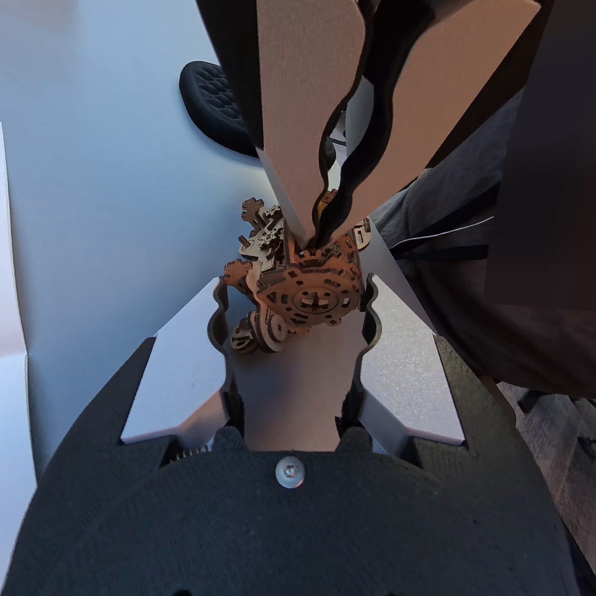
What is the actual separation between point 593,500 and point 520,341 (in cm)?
228.4

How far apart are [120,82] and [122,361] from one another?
250 mm

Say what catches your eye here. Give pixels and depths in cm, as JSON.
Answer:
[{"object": "wooden model", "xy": [306, 296], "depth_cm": 12.9}, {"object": "grey table", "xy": [96, 193], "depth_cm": 16.0}]

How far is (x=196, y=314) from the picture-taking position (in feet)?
0.330

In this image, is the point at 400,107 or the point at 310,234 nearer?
the point at 400,107

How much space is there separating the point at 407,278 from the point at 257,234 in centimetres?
24.2

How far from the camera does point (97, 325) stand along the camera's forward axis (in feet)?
0.418

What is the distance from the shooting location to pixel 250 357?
0.158 m

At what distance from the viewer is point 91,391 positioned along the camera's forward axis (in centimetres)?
11.4

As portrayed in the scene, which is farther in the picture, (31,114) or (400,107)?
(31,114)

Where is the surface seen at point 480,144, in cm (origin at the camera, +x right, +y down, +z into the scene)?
(18.5, -15.5, 25.3)

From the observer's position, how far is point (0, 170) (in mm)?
139

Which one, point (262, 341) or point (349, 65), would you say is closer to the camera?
point (349, 65)

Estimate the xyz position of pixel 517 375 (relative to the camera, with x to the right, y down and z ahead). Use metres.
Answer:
(0.249, 0.088, 0.283)

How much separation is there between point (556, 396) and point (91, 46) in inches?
113.45

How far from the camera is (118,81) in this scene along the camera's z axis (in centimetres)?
21.9

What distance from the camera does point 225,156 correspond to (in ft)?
0.790

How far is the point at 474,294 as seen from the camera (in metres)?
0.267
